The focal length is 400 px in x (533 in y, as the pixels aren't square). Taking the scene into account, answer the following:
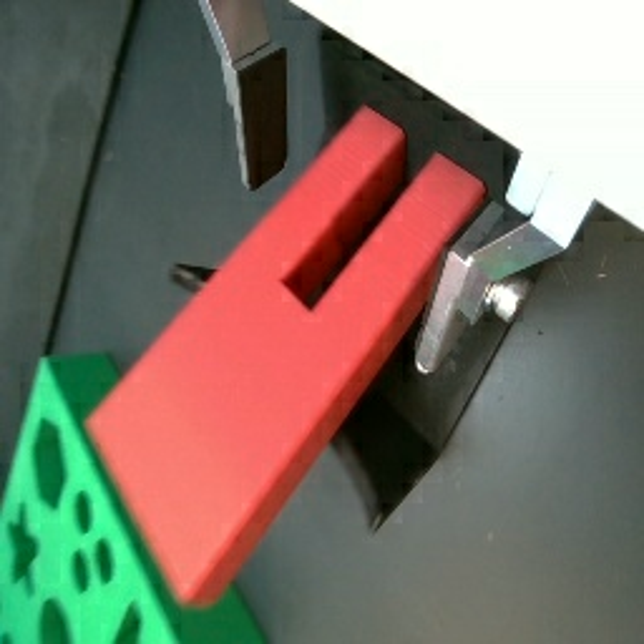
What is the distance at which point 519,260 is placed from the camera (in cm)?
9.9

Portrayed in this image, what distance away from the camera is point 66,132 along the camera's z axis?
1.065 ft

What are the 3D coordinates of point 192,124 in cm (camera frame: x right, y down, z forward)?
(-8.7, -10.7, 27.9)

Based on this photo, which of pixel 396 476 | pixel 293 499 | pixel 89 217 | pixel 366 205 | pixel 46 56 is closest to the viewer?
pixel 396 476

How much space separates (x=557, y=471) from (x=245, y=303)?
13.8 centimetres

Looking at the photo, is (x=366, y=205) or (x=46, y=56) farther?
(x=46, y=56)

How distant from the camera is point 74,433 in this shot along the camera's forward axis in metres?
0.273

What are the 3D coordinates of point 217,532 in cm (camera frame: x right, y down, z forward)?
(-3.0, 4.7, 12.0)

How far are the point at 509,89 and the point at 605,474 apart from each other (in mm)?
141

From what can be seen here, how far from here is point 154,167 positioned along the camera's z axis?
301 millimetres

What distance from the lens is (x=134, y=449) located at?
0.438ft

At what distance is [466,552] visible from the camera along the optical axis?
182 mm

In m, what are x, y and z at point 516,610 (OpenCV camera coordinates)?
(0.089, 0.094, 0.171)

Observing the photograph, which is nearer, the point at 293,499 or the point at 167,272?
the point at 293,499

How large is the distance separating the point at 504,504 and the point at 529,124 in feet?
0.476

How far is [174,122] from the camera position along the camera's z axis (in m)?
0.289

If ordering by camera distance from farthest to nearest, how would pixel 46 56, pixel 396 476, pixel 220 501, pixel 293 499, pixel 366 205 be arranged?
pixel 46 56 > pixel 293 499 > pixel 366 205 > pixel 396 476 > pixel 220 501

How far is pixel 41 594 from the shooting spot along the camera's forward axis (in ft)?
0.986

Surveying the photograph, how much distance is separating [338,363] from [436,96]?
8.9 centimetres

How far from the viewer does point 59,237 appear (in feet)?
1.156

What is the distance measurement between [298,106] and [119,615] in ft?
0.854

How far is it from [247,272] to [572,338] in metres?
0.133

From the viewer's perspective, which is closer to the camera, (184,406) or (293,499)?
(184,406)
